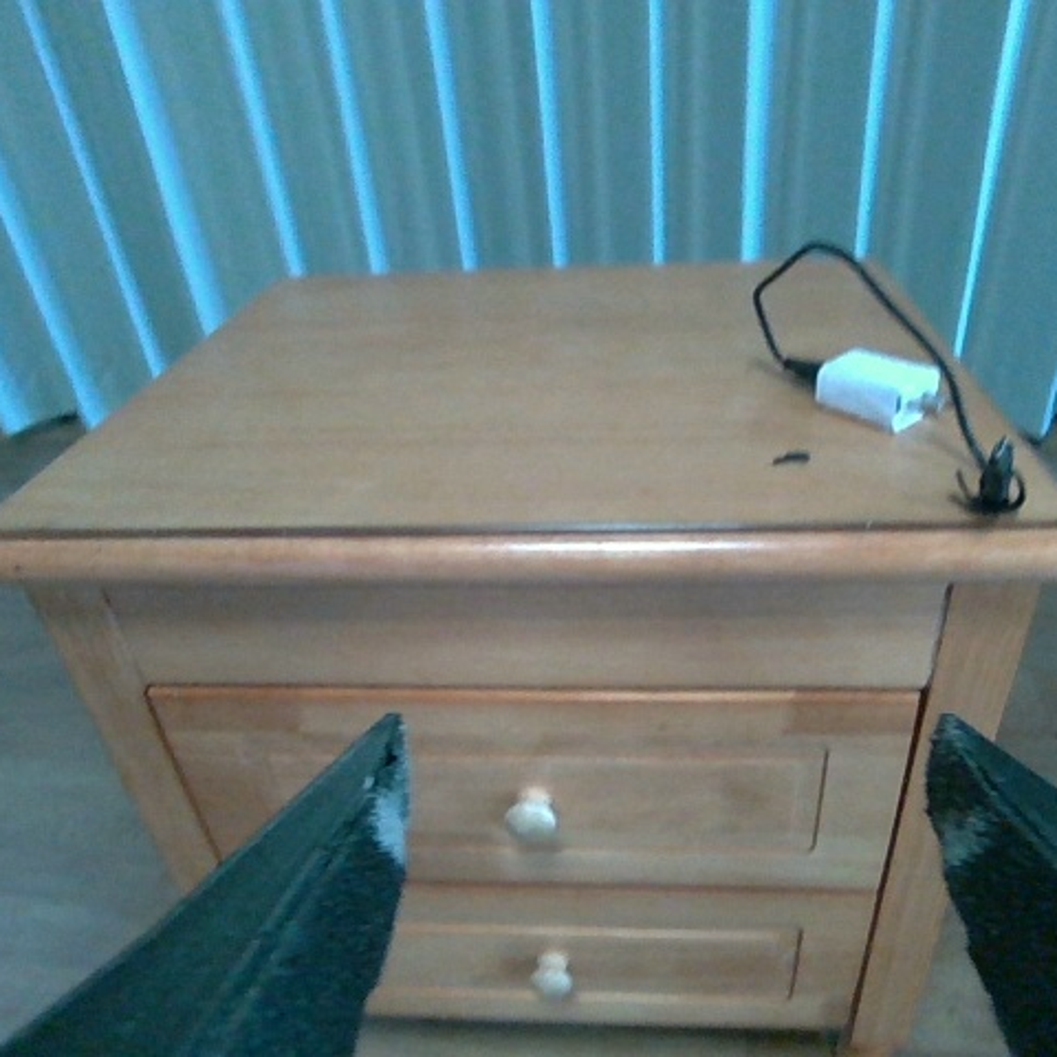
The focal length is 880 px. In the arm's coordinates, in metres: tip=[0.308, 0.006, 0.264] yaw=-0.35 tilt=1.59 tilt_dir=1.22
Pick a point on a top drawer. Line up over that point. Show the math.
Top drawer: pixel (714, 633)
Spot straight below the gripper: below the image
Gap right in the image: about 0.039 m
Gap up in the image: about 0.241 m
Image right, in the arm's axes = (cos(yaw), sin(yaw)) = (cos(-0.35), sin(-0.35)) = (0.939, -0.343)
Image up, in the arm's axes = (-sin(yaw), cos(yaw)) = (0.343, 0.939)
Move = gap right * image right + gap up * image up = 0.039 * (0.939, -0.343) + 0.241 * (0.343, 0.939) = (0.119, 0.213) m
New position = tip + move = (0.308, 0.006) + (0.119, 0.213) = (0.427, 0.219) m
Distance to move = sqrt(0.119^2 + 0.213^2) = 0.244 m
Lined up before the move (within 0.02 m)? 0.244 >= 0.02, so no
